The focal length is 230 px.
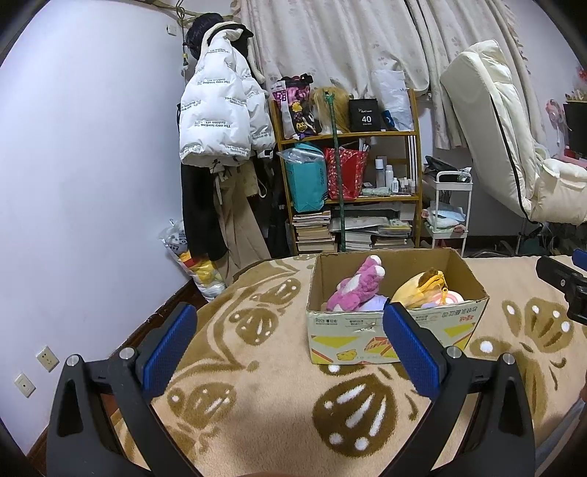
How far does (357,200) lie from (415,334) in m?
1.047

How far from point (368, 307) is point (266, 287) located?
266mm

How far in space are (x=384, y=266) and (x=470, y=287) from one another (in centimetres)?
15.2

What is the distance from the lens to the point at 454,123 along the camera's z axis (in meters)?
0.855

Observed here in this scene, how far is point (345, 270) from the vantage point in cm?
37.1

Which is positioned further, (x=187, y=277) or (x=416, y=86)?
(x=187, y=277)

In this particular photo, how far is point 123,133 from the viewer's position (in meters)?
0.768

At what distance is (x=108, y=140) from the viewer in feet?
2.290

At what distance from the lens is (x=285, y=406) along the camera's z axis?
23.6cm

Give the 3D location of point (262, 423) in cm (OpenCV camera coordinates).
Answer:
(-3.6, 23.2, 21.3)

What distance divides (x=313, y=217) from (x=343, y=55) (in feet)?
3.046

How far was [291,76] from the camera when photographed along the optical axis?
102.6cm

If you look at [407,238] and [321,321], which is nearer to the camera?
[321,321]

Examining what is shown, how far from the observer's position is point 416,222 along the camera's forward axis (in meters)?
1.052

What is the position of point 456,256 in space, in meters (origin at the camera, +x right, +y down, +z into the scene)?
(0.273, 0.028, 0.298)

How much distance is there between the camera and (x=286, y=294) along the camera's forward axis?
1.558ft

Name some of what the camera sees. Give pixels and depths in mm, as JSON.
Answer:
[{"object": "wooden shelf", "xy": [385, 199], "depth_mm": 1024}, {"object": "yellow plush toy", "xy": [422, 288], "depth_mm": 265}, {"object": "open cardboard box", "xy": [361, 335], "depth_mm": 245}, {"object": "hanging white jacket", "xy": [220, 110], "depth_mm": 706}, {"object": "pink plush toy", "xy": [358, 284], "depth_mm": 317}]

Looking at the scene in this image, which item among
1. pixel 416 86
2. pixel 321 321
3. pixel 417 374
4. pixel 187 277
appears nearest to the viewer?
pixel 417 374
